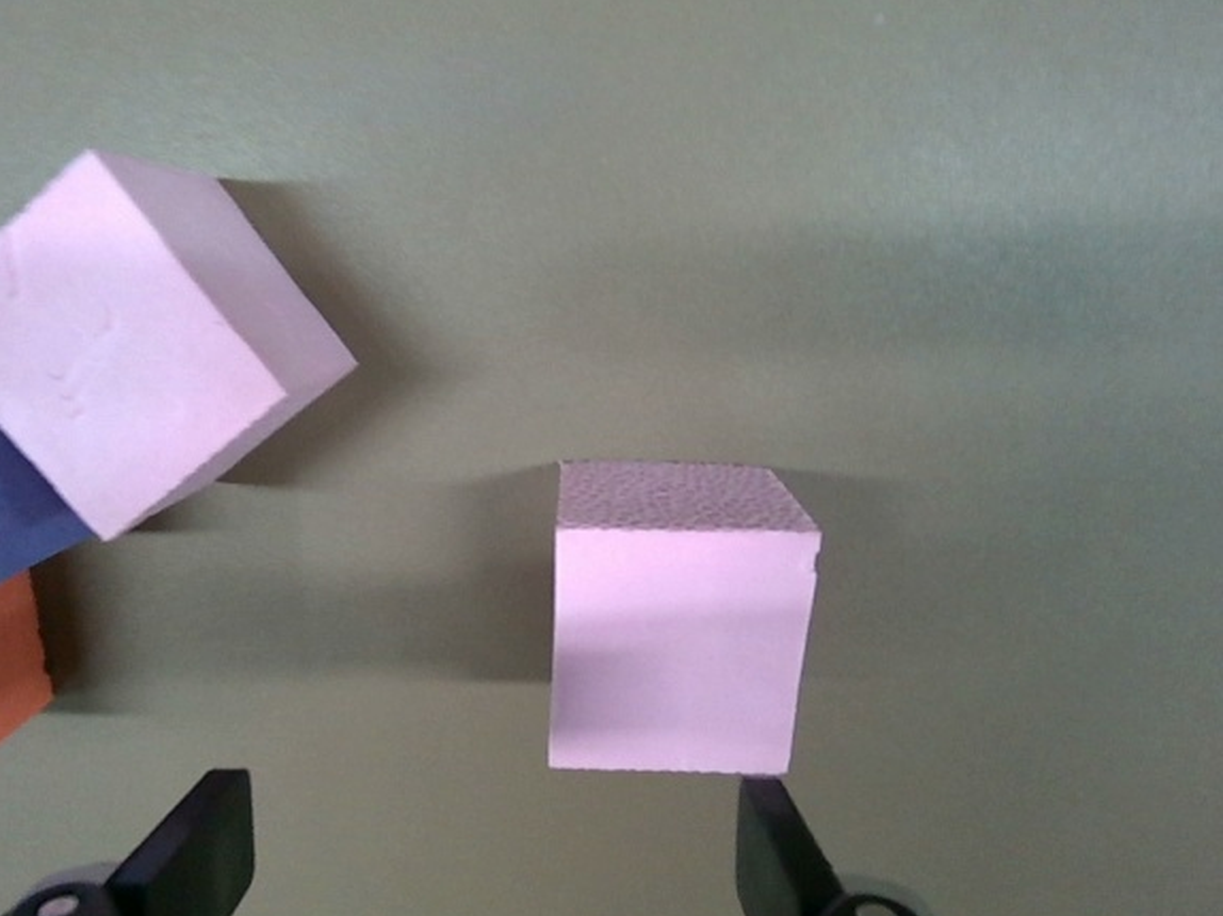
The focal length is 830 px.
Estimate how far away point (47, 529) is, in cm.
22.2
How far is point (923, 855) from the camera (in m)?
0.28
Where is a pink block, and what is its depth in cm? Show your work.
Position in the image: (685, 561)
Opposite edges: (556, 613), (807, 622)
Apparent span = √((807 − 556)² + (622 − 613)²) = 251 px
Actual span ≈ 5.8 cm
Distance = focal length × actual span ÷ apparent span = 830 × 5.8 ÷ 251 = 19.2 cm
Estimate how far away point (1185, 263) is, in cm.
21.9
